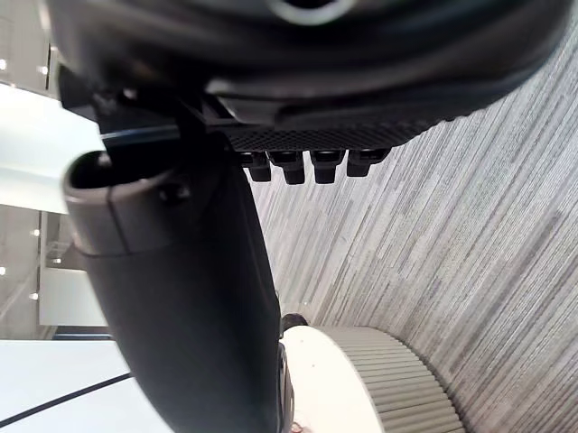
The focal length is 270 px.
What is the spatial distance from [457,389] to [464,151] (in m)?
0.560

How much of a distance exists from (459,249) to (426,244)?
0.274 feet

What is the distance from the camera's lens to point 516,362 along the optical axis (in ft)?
1.734

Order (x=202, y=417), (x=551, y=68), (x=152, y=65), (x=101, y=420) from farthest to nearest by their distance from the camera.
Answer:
1. (x=101, y=420)
2. (x=551, y=68)
3. (x=202, y=417)
4. (x=152, y=65)

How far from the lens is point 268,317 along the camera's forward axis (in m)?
0.071

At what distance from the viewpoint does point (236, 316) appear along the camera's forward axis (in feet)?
0.207

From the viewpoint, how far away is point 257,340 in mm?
67

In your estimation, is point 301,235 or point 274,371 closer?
point 274,371

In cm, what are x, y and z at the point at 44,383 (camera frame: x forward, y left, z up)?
(97.2, 91.3, -60.0)

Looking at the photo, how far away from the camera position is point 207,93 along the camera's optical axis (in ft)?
0.164

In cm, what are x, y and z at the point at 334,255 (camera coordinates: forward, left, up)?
(102.6, -14.9, -13.6)

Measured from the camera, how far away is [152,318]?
0.055 m

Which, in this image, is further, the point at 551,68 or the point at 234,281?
the point at 551,68

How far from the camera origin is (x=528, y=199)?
0.560m

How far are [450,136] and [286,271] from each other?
2.817 feet

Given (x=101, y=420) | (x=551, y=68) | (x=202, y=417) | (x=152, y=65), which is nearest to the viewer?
(x=152, y=65)

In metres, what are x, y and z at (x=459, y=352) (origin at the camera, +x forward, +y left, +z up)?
(0.619, -0.372, -0.301)

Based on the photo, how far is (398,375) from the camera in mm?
648

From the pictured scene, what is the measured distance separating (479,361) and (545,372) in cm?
11.5

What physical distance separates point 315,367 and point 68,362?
3.427 ft

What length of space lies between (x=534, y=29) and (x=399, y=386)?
743 millimetres

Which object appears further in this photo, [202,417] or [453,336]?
[453,336]

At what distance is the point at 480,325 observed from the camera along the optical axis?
0.593 m
